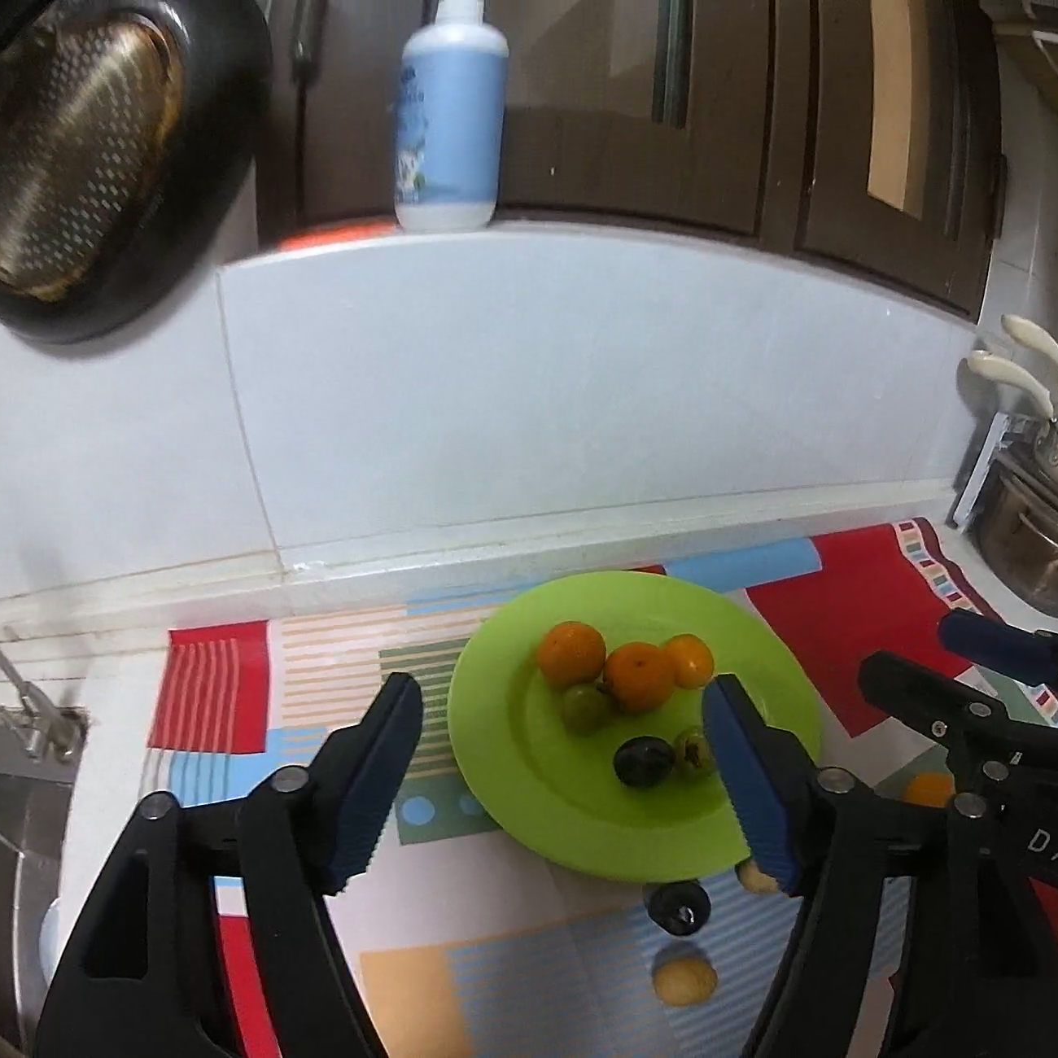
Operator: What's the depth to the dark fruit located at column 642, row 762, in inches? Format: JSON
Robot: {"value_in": 9.2}
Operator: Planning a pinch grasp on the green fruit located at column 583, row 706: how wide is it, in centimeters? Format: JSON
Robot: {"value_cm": 2.8}
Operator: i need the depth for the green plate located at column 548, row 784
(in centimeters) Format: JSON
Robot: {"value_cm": 24.0}
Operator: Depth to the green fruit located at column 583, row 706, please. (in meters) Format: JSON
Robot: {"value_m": 0.261}
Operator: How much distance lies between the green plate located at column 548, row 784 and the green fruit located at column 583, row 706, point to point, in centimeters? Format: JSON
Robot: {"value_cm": 4.7}
